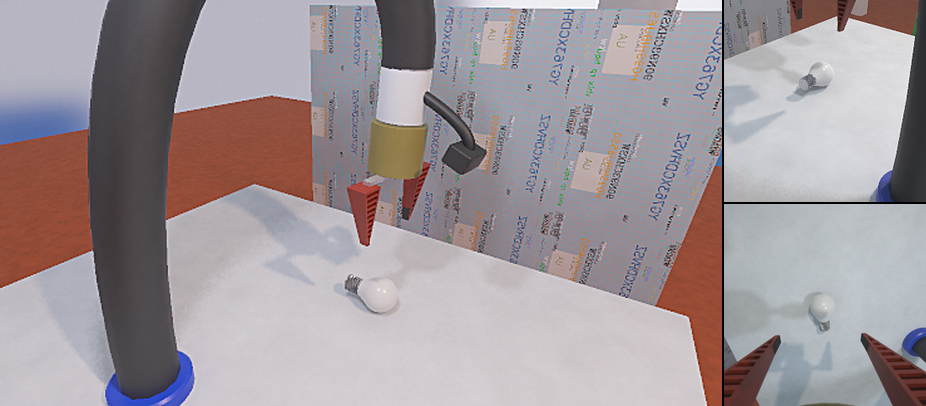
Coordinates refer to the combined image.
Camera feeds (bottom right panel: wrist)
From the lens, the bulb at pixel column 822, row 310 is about 21.2 centimeters away.
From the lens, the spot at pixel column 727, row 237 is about 19.9 centimeters away.
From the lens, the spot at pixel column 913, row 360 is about 36.0 centimeters away.
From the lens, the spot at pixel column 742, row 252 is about 21.0 centimeters away.
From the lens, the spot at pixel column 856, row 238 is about 21.9 centimeters away.
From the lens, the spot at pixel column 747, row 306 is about 24.8 centimeters away.
